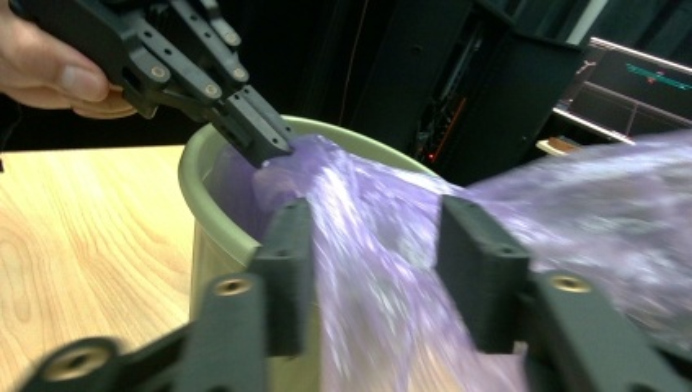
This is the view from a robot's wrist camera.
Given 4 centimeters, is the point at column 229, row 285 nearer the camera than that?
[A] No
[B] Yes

A

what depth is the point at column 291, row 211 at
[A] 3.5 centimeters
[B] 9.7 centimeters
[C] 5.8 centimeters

B

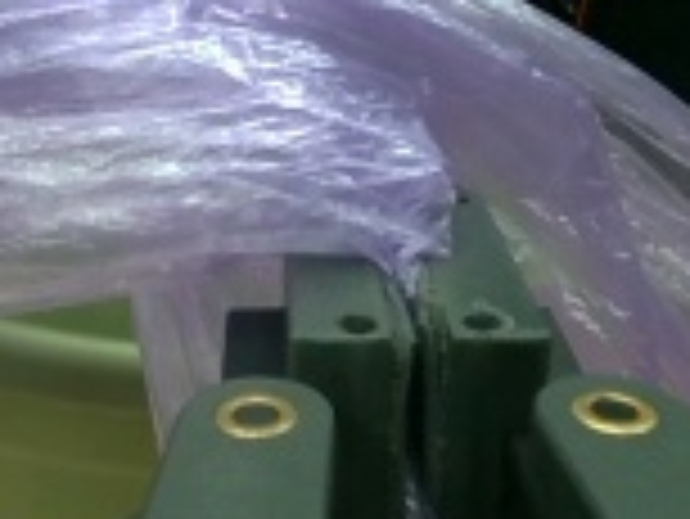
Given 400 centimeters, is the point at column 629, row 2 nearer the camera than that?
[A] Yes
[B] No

A

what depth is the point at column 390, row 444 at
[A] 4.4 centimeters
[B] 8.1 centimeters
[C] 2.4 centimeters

B

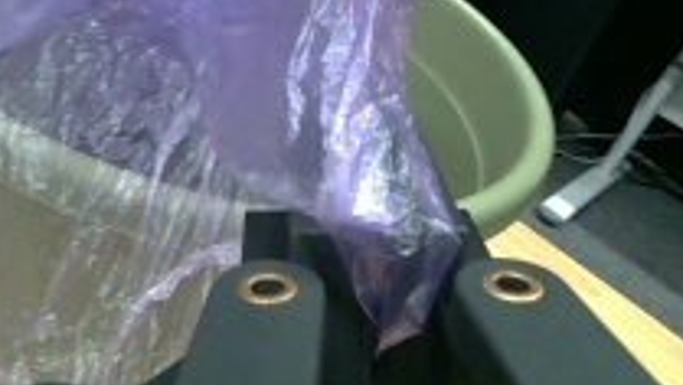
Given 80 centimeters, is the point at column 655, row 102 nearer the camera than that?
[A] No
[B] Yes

A

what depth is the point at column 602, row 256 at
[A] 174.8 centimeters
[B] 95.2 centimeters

A

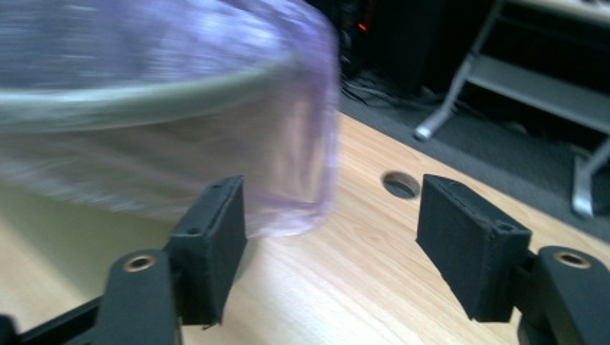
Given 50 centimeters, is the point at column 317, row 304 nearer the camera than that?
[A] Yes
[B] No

A

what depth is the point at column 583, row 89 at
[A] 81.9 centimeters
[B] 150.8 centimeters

B

